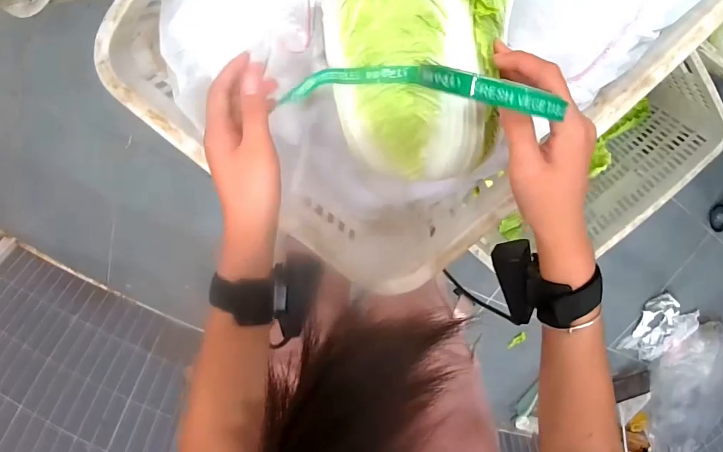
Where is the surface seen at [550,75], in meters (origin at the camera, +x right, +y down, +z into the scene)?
(0.121, -0.098, 0.258)

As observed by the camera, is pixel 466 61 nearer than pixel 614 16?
Yes

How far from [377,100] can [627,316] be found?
1.570m

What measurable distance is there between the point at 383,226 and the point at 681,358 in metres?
1.689

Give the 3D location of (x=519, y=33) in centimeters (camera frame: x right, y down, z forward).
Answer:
(13.6, -17.0, 34.7)

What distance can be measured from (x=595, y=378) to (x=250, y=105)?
0.337 metres

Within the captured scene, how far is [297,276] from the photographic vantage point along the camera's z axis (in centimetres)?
36.5

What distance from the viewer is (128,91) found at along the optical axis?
36.6 centimetres

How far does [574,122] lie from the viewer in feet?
0.855

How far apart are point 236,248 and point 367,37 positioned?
17.5cm

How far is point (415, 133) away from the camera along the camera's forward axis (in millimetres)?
305

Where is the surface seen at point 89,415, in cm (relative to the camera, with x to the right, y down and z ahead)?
(-78.5, 52.8, 100.9)

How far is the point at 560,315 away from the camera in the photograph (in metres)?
0.294

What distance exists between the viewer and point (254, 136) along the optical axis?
0.310 metres

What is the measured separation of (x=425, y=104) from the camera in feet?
0.971

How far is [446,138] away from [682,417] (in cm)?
177.3

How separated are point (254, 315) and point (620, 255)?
1390 mm

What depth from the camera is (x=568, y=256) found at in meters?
0.291

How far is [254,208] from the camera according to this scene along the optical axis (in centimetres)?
31.9
